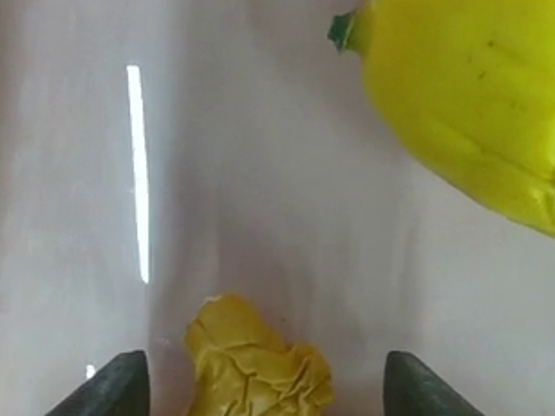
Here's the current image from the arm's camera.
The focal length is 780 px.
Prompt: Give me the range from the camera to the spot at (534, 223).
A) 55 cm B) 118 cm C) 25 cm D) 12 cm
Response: D) 12 cm

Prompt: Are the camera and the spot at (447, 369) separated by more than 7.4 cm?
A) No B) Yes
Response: B) Yes

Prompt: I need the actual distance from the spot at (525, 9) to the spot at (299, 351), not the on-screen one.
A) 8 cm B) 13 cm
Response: A) 8 cm

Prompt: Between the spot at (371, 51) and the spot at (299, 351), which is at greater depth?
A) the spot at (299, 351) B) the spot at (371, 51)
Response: A) the spot at (299, 351)

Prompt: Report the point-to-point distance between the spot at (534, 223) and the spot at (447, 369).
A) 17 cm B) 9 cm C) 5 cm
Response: C) 5 cm

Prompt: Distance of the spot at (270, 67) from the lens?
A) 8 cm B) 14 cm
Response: B) 14 cm

